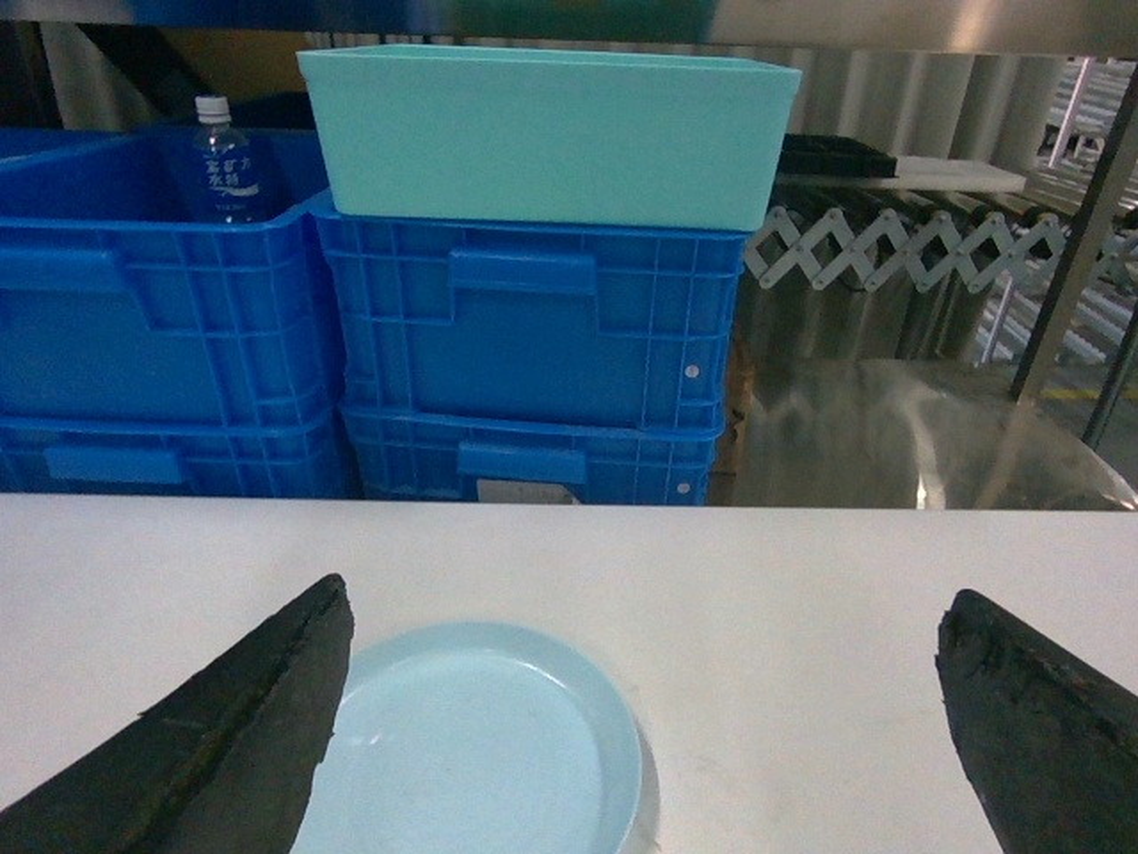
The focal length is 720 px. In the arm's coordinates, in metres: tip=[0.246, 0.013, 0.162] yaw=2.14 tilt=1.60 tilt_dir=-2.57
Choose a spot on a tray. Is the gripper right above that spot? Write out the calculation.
Tray: at (472, 746)
Going straight down, the gripper lands: below the picture
Offset right in the picture ≈ -0.064 m
Offset up in the picture ≈ 0.171 m
Picture right, in the arm's axes = (cos(yaw), sin(yaw)) = (cos(2.14), sin(2.14)) = (-0.539, 0.842)
Picture up, in the arm's axes = (-sin(yaw), cos(yaw)) = (-0.842, -0.539)
Move = offset right × picture right + offset up × picture up = -0.064 × (-0.539, 0.842) + 0.171 × (-0.842, -0.539) = (-0.109, -0.146) m
Goal = tip + move = (0.246, 0.013) + (-0.109, -0.146) = (0.137, -0.133) m
Distance to move = √((-0.109)² + (-0.146)²) = 0.182 m
Lined up (within 0.02 m)? 0.182 ≥ 0.02, so no
